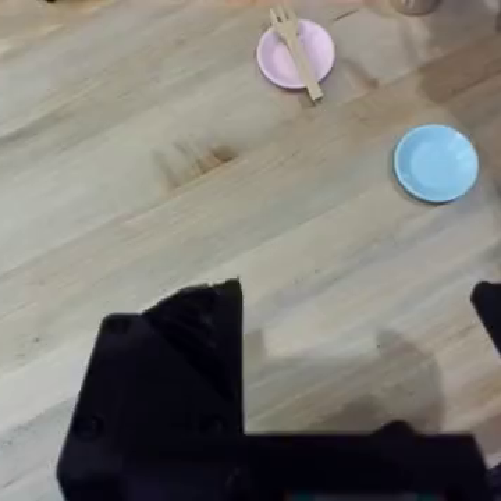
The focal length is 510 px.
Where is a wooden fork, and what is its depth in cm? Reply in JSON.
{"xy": [280, 21], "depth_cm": 53.7}
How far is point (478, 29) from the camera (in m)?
0.528
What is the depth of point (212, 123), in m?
0.518
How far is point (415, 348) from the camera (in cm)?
45.9
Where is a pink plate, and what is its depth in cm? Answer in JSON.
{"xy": [273, 56], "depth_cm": 52.7}
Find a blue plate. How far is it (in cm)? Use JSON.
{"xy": [434, 157], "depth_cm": 49.4}
